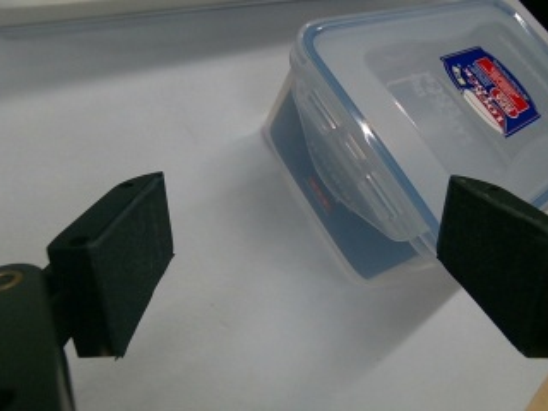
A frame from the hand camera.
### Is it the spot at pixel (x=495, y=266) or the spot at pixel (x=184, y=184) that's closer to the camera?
the spot at pixel (x=495, y=266)

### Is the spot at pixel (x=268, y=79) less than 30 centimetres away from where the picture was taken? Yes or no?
yes

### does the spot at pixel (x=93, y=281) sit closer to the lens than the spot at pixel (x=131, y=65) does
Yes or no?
yes

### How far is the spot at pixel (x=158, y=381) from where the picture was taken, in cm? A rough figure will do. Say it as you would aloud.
fourteen centimetres

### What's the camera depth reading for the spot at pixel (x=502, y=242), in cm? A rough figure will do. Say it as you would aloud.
eight centimetres

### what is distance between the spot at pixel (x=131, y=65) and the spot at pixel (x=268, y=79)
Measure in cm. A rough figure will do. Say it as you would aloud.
eight centimetres

